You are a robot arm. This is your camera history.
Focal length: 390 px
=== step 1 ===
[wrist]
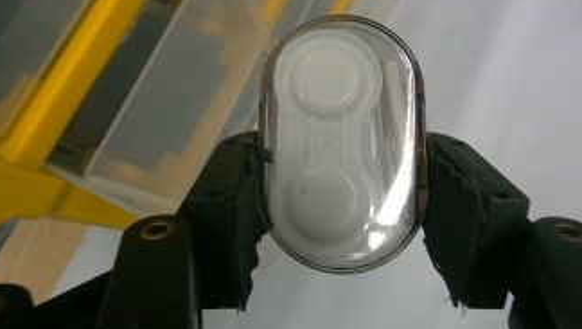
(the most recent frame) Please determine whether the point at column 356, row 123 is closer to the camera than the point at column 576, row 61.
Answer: Yes.
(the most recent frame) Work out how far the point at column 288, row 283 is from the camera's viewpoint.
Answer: 30.9 cm or so.
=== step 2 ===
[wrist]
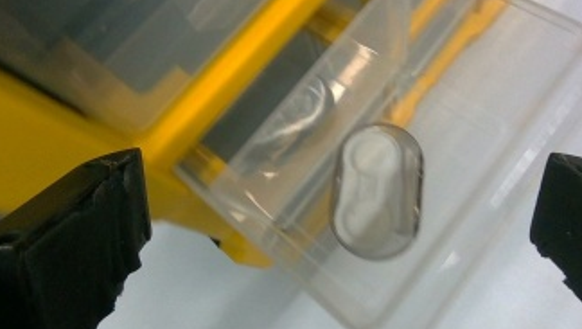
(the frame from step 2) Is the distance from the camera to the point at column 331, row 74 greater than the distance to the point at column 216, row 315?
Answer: No.
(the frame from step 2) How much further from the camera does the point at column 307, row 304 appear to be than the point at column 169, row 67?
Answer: It's 17.4 cm deeper.
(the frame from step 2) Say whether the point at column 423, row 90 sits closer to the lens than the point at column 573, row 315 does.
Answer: No.
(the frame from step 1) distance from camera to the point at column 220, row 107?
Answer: Maybe 22.1 cm.
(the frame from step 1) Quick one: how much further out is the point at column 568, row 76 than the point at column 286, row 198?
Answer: It's 21.8 cm farther away.
